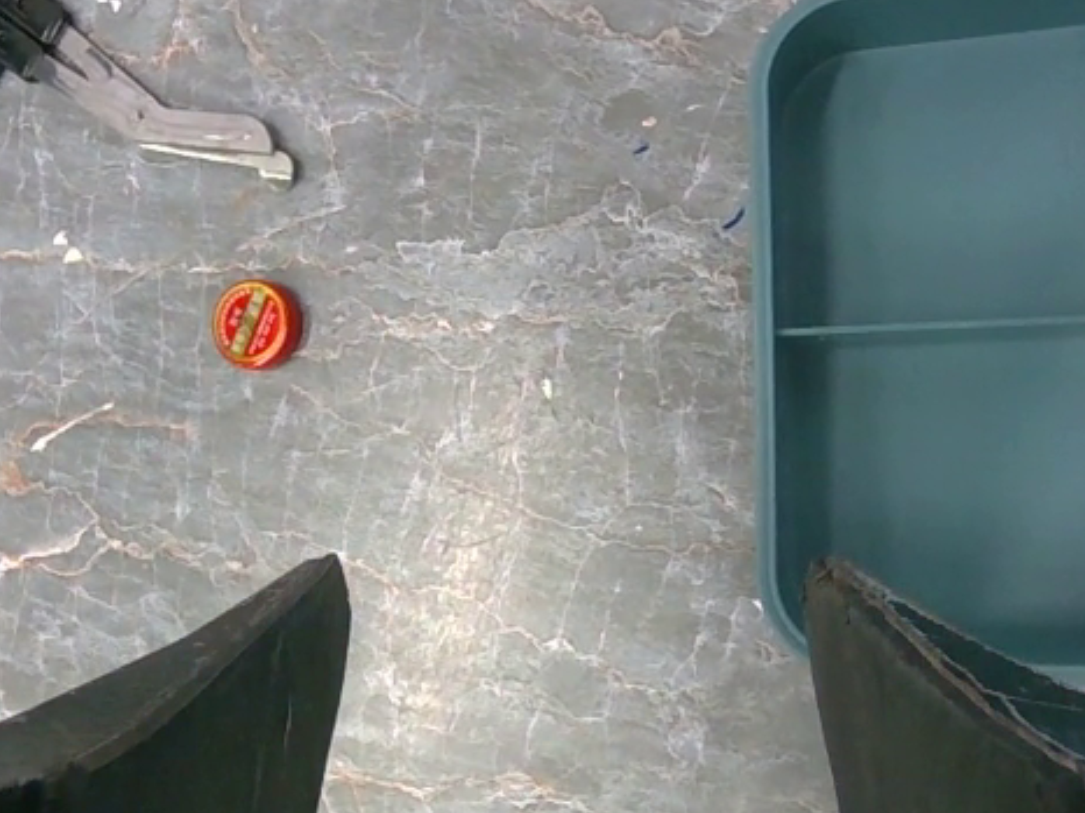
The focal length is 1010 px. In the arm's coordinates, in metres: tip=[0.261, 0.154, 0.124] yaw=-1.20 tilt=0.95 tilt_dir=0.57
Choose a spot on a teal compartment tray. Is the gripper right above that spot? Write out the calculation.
Teal compartment tray: pixel (1025, 203)
Where the gripper would land: (695, 546)
Gap right in the image ≈ 0.080 m
Gap up in the image ≈ 0.082 m
Image right, in the arm's axes = (cos(yaw), sin(yaw)) = (cos(-1.20), sin(-1.20)) = (0.362, -0.932)
Image up, in the arm's axes = (-sin(yaw), cos(yaw)) = (0.932, 0.362)
Move = gap right · image right + gap up · image up = 0.080 · (0.362, -0.932) + 0.082 · (0.932, 0.362) = (0.105, -0.045) m
Goal = tip + move = (0.261, 0.154) + (0.105, -0.045) = (0.366, 0.109) m
Length of the move = √(0.105² + (-0.045)²) = 0.114 m
Lined up (within 0.02 m)? 0.114 ≥ 0.02, so no
